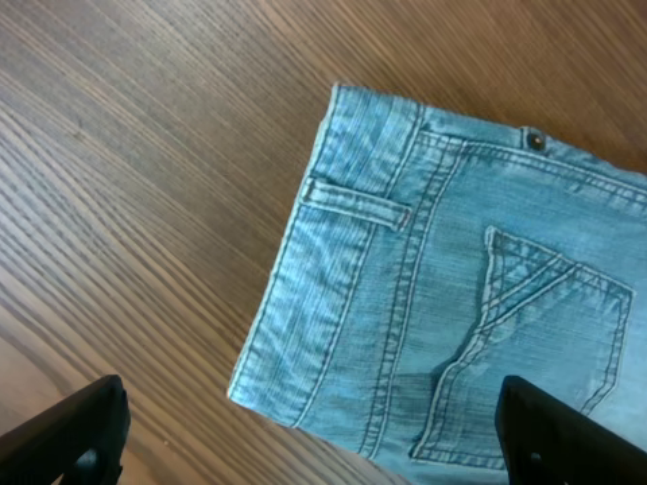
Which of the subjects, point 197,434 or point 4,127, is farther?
point 197,434

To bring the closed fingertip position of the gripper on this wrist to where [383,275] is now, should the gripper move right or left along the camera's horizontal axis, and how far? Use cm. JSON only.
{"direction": "right", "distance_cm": 3.5}

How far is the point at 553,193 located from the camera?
0.235 meters

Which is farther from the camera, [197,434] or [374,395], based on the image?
[197,434]

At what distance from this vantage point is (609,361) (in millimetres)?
262

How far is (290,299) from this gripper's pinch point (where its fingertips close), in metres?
0.151

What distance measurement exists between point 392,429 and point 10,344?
0.232m

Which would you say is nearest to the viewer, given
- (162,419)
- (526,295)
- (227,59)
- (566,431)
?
(566,431)

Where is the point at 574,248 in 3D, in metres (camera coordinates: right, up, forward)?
(0.141, -0.003, 0.246)

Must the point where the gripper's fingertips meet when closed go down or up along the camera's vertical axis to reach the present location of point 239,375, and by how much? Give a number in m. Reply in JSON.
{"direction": "down", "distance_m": 0.043}

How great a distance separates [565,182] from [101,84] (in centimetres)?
24.6

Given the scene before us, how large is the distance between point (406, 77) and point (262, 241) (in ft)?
0.381

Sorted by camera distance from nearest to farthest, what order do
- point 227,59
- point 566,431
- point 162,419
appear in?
point 566,431, point 227,59, point 162,419

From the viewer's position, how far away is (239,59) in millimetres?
219

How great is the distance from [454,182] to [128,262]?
0.606ft

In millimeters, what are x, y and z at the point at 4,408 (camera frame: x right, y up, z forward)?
(-200, -104, 268)

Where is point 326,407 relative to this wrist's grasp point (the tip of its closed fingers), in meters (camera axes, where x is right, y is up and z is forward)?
(0.005, -0.062, 0.158)

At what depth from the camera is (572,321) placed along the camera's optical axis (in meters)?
0.254

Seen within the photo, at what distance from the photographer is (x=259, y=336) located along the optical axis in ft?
0.818

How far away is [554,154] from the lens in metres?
0.228

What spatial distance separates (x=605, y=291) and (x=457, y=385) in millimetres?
102

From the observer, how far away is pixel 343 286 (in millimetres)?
241

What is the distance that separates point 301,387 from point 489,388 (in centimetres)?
11.2

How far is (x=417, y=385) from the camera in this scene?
0.251 m

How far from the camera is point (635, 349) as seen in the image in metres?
0.263

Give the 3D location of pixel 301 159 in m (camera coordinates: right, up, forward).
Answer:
(-0.012, 0.044, 0.234)

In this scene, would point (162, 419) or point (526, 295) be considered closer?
point (526, 295)
